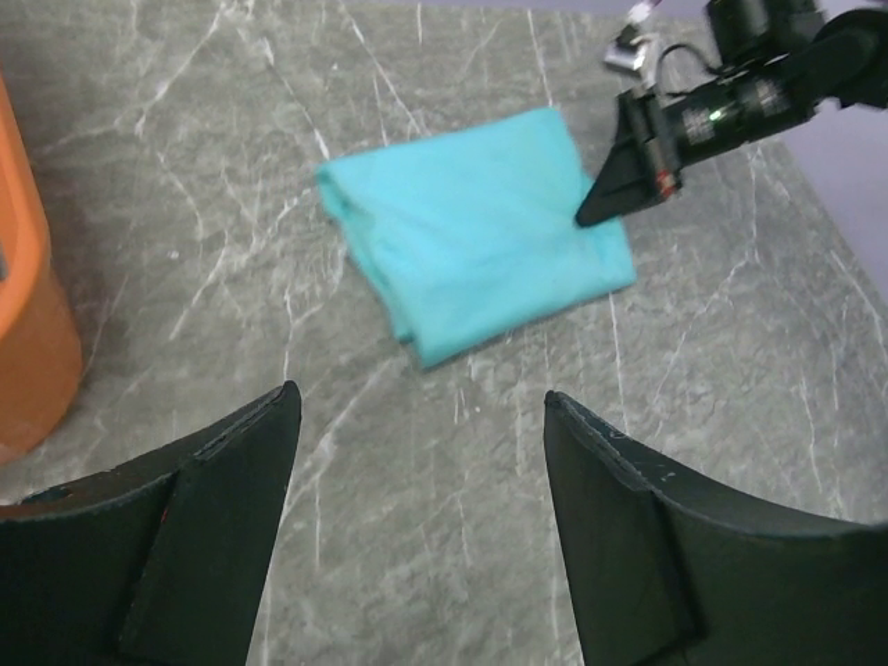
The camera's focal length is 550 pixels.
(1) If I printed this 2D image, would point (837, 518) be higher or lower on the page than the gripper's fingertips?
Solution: lower
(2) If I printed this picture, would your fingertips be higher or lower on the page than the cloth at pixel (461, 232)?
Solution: lower
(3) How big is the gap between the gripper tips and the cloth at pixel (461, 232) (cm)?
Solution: 33.2 cm
